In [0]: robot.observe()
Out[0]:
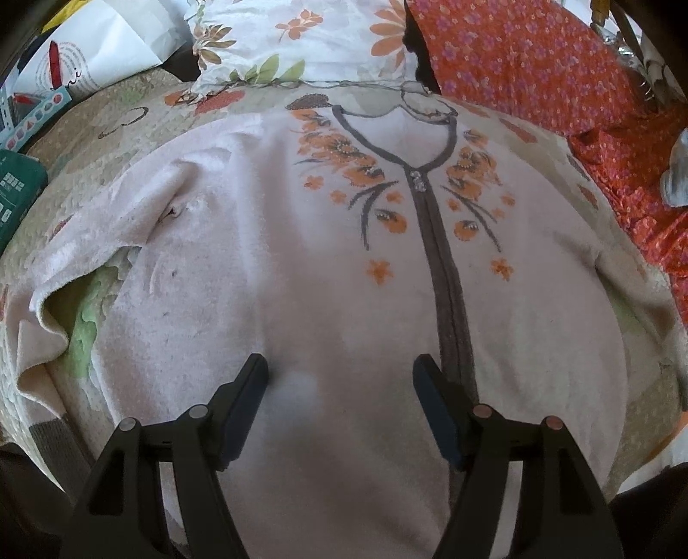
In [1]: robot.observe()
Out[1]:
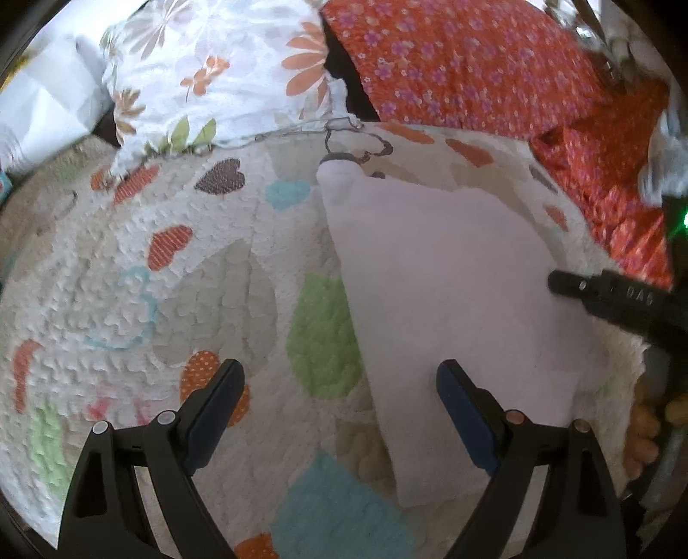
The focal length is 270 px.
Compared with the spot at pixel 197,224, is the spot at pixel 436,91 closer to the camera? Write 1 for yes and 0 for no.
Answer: 0
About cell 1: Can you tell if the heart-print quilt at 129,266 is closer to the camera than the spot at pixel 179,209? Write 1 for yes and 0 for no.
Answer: 1
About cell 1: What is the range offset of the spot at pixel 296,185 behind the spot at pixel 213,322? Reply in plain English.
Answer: The distance from the camera to the spot at pixel 296,185 minus the distance to the spot at pixel 213,322 comes out to 10.3 centimetres.
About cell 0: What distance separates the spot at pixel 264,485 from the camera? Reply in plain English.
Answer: The distance from the camera to the spot at pixel 264,485 is 9.1 centimetres.
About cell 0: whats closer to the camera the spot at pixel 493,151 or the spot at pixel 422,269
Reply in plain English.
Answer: Of the spot at pixel 422,269 and the spot at pixel 493,151, the one nearer the lens is the spot at pixel 422,269.
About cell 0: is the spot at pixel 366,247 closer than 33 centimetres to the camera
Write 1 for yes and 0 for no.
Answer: 1
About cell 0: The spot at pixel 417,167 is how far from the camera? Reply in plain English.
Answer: The range from the camera to the spot at pixel 417,167 is 22.8 centimetres.
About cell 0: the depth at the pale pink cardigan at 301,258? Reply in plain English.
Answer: The depth of the pale pink cardigan at 301,258 is 16.1 centimetres.
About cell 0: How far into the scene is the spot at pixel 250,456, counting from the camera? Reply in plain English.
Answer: The spot at pixel 250,456 is at a depth of 9.8 centimetres.
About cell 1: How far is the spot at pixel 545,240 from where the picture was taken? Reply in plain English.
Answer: The estimated depth of the spot at pixel 545,240 from the camera is 27.7 centimetres.
